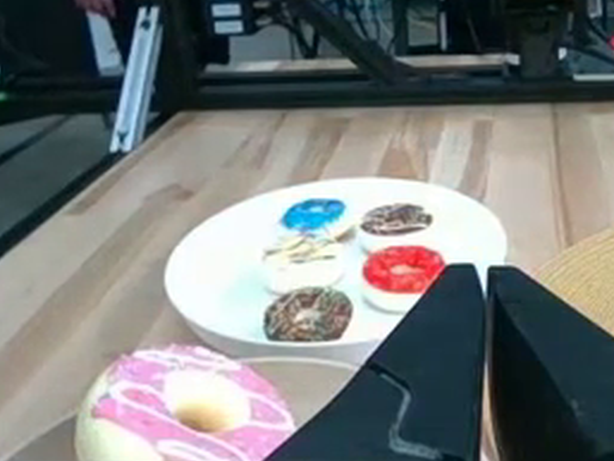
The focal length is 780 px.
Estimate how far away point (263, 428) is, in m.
0.293
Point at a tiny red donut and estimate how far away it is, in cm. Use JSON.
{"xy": [402, 271], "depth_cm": 42.8}
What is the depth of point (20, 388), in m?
0.383
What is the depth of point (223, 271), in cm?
44.8
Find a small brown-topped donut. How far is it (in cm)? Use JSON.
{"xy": [307, 314], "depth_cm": 39.7}
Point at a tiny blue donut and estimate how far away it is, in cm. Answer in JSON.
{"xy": [311, 216], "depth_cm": 49.5}
